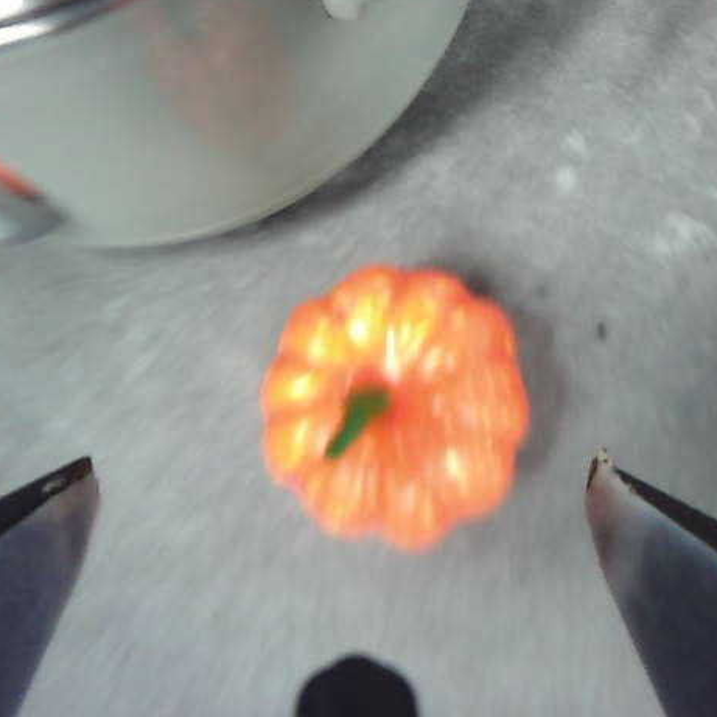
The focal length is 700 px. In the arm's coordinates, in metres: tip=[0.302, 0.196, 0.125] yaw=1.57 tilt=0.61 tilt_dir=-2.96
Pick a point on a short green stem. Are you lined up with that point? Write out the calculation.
Short green stem: pixel (366, 405)
Spot straight below the gripper: (370, 486)
Offset right in the image: about -0.001 m
Offset up in the image: about 0.023 m
Image right, in the arm's axes = (cos(yaw), sin(yaw)) = (cos(1.57), sin(1.57)) = (0.001, 1.000)
Image up, in the arm's axes = (-sin(yaw), cos(yaw)) = (-1.000, 0.001)
Move = offset right * image right + offset up * image up = -0.001 * (0.001, 1.000) + 0.023 * (-1.000, 0.001) = (-0.023, -0.001) m
Target = tip + move = (0.302, 0.196) + (-0.023, -0.001) = (0.279, 0.195) m
Length of the move = sqrt((-0.023)^2 + (-0.001)^2) = 0.023 m
Lined up (within 0.02 m)? 0.023 >= 0.02, so no
